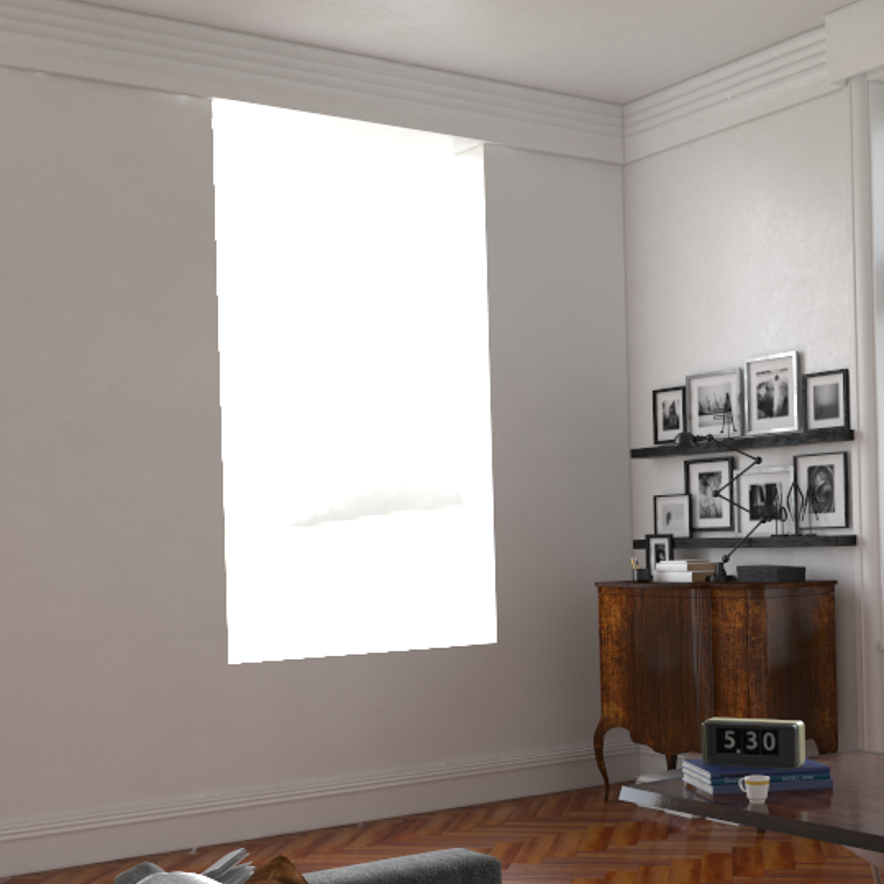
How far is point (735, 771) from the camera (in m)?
4.091
